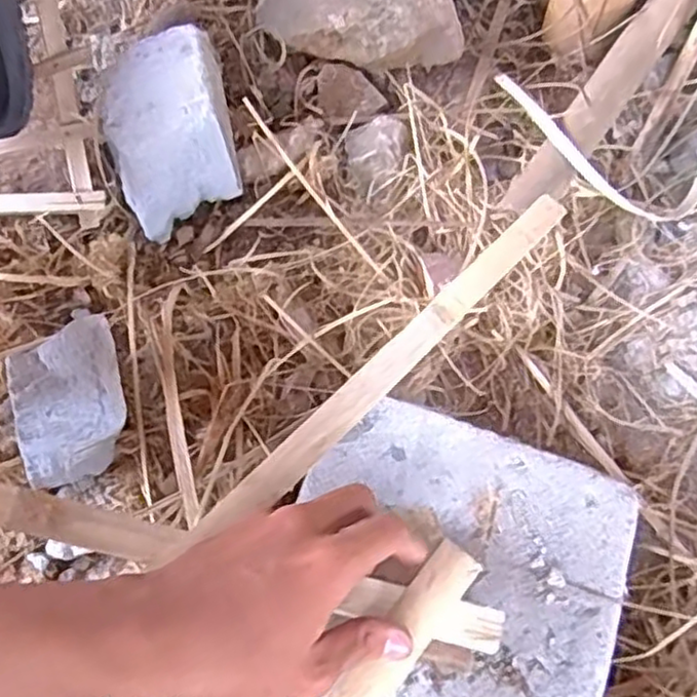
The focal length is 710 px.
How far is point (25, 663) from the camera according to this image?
0.28 m

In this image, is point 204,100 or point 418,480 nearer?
point 418,480

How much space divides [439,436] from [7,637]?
0.917ft

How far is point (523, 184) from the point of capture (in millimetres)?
600

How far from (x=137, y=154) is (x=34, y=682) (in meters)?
0.42

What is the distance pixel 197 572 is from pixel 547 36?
607mm

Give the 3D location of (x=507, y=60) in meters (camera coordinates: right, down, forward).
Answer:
(0.162, -0.295, 0.737)

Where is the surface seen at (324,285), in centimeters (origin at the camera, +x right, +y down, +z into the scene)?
(-2.0, -5.2, 59.0)

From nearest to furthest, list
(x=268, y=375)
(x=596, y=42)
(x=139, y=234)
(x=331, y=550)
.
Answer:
(x=331, y=550)
(x=268, y=375)
(x=139, y=234)
(x=596, y=42)

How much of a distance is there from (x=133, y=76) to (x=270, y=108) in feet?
0.47

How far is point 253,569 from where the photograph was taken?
0.32 metres

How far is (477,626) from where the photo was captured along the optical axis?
38.7cm

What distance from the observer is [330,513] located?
13.92 inches

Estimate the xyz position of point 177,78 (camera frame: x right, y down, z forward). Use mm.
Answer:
(-145, -227, 591)

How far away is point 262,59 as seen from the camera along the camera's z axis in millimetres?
715

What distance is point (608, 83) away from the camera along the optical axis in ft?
2.07

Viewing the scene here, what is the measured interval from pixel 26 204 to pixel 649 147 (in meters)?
0.57

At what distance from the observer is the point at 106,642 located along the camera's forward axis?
291 mm

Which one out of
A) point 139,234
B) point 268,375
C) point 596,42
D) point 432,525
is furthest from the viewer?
point 596,42

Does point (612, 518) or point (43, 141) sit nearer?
point (612, 518)

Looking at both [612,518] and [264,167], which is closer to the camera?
[612,518]

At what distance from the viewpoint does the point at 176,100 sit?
583mm

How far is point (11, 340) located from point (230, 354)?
6.72 inches
